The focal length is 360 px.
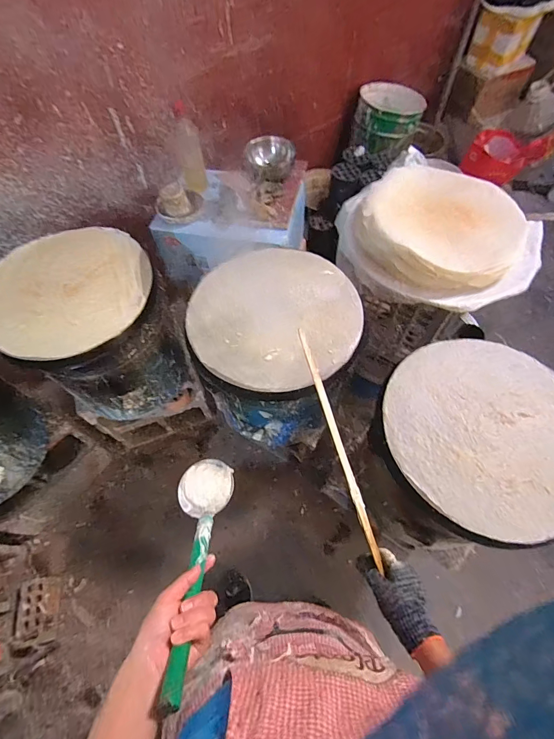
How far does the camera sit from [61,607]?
1.261 m

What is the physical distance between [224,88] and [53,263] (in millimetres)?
974

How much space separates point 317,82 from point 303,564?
6.527 ft

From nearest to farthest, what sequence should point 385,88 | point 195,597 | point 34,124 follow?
point 195,597
point 34,124
point 385,88

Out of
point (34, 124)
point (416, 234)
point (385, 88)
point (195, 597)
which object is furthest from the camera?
point (385, 88)

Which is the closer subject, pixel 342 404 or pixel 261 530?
pixel 261 530

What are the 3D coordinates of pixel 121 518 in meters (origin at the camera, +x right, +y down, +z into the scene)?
(-0.618, 0.595, 1.448)

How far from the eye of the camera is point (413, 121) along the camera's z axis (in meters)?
1.781

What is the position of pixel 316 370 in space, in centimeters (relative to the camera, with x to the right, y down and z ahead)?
(5.6, 0.1, 51.6)

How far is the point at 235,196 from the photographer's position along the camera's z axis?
1026mm

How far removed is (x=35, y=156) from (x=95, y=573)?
55.77 inches

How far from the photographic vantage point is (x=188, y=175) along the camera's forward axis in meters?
1.092

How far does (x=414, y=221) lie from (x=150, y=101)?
97.0 centimetres

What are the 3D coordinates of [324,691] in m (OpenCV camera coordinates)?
(0.039, 0.266, 0.301)

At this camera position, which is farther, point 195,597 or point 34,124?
point 34,124

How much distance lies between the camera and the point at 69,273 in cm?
87.9

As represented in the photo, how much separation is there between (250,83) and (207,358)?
1257 mm

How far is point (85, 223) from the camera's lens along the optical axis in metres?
1.311

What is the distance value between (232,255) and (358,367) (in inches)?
23.99

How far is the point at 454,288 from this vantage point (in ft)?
2.790

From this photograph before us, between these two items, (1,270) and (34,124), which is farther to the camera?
(34,124)

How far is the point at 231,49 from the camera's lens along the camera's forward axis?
4.170ft

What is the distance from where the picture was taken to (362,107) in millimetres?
1761
